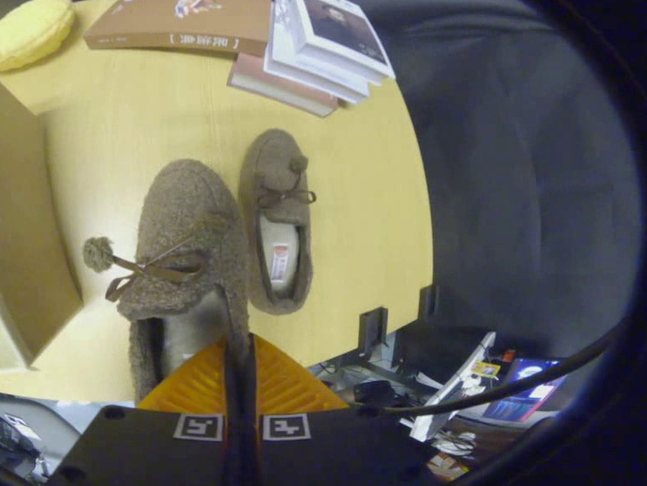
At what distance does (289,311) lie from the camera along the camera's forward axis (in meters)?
0.287

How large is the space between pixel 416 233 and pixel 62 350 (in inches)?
24.24

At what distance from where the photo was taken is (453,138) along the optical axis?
2.555 ft

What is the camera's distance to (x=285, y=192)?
277 millimetres

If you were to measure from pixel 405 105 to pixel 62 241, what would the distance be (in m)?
0.673

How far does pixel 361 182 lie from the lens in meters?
0.440

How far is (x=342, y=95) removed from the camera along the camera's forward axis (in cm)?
36.2

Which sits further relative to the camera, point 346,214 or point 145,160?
point 346,214

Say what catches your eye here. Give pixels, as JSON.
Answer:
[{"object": "fuzzy brown slipper", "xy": [186, 258]}]

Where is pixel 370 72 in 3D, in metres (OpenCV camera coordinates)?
(0.092, -0.284, 0.335)

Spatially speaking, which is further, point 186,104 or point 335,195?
point 335,195

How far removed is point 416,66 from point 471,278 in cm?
84.2

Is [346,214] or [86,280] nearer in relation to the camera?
[86,280]

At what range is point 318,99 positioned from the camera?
0.354m

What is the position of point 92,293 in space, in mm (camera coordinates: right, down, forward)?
(-261, 72, 231)

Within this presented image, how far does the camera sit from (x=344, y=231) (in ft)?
1.384

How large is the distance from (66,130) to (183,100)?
16.5cm

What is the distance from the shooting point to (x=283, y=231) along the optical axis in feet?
0.990
